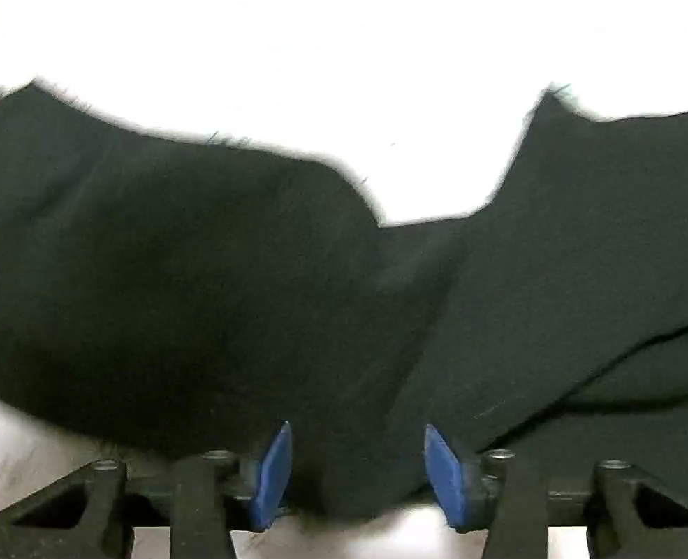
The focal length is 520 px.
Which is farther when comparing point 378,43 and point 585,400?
point 378,43

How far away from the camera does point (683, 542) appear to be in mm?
54

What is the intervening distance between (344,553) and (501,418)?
93mm

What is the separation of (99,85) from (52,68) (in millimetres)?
81

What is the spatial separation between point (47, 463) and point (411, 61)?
1.006 feet

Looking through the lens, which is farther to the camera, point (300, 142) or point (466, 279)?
point (300, 142)

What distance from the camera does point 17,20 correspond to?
15.99 inches

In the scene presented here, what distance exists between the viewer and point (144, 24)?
1.120 ft

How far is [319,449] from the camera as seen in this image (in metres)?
0.183

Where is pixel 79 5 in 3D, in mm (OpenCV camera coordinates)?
(-245, -254, 382)

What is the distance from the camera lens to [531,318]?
181mm

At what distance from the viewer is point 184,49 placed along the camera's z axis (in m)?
0.314

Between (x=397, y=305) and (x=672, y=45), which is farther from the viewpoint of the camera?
(x=672, y=45)

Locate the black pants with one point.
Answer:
[235, 291]

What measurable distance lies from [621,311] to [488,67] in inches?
6.81

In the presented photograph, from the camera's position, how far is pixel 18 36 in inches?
15.47

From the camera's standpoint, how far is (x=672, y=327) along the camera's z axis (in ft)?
0.559

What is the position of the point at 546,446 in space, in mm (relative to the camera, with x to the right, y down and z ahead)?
(71, 59, 165)
